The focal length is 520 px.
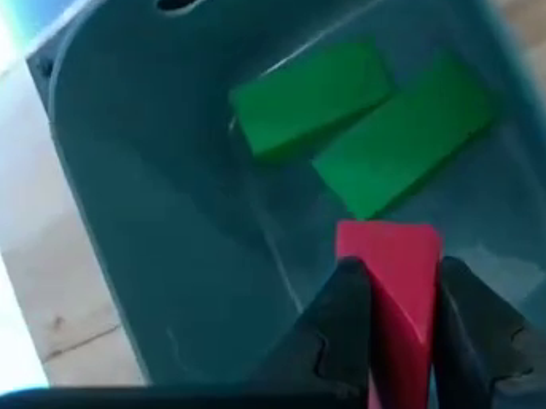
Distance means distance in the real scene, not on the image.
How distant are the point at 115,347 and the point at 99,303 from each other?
2.7 cm

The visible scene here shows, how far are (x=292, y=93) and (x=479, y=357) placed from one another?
0.526 ft

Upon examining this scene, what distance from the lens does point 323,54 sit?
20.7cm

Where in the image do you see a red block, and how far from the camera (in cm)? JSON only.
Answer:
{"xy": [390, 260], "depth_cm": 9.4}

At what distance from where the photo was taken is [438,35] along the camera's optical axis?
0.192m

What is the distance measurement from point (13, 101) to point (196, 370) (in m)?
0.234

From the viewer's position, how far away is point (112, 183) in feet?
0.636

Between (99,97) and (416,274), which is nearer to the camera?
(416,274)

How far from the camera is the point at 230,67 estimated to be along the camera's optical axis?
214 mm

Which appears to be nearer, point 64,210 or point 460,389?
point 460,389

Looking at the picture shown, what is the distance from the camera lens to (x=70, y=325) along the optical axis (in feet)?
1.086

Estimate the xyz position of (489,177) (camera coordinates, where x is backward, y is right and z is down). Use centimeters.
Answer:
(-18.7, 8.2, -1.0)

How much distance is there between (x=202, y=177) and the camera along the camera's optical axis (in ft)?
0.722

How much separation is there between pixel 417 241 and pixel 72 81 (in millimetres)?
144

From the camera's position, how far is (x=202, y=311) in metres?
0.200

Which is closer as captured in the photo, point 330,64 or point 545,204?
point 545,204

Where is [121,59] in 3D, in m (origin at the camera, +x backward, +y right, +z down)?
(-0.189, -0.052, -0.051)

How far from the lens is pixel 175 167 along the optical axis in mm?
211
